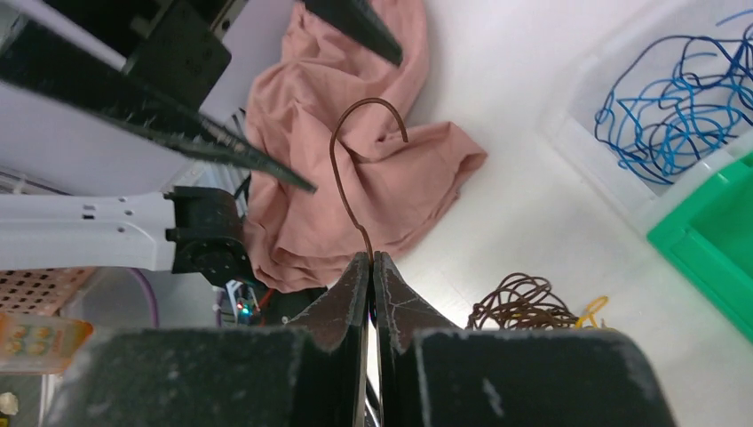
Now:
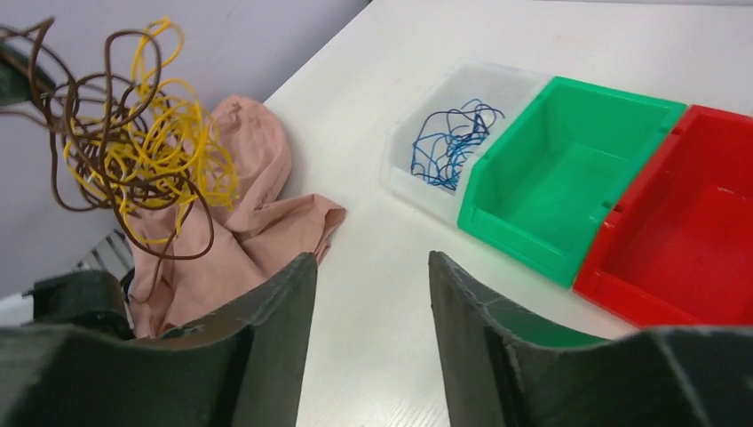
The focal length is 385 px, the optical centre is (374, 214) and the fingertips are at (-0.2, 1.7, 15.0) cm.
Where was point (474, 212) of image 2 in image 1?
[685, 234]
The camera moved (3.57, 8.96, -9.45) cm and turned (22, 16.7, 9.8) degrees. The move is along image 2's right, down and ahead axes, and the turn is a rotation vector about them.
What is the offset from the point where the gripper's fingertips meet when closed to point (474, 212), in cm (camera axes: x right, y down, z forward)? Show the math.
Same point in image 1: (685, 234)
Lens distortion: small
Corrected for the turn = (685, 234) rotated by (-22, -16.7, -9.8) degrees = (555, 335)
Disparity in y = 335 - 212 = 123 px
Pixels from centre = 335 - 214 = 121 px
Depth = (focal length × move down - pixels from centre × move ahead) / disparity = (385 × 8.96 - 121 × (-9.45)) / 123 = (3449.6 - (-1143.45)) / 123 = 4593.05 / 123 = 37.3 cm
Right of the camera = (x - centre x) × depth / focal length = (474 - 374) × 37.3 / 385 = 9.7 cm
Down from the camera = (y - centre y) × depth / focal length = (212 - 214) × 37.3 / 385 = -0.2 cm
From the fingertips = (right, down, depth) - fingertips = (9.7, -0.2, 37.3) - (-0.2, 1.7, 15.0) = (9.9, -1.9, 22.3) cm
Between the fingers? no
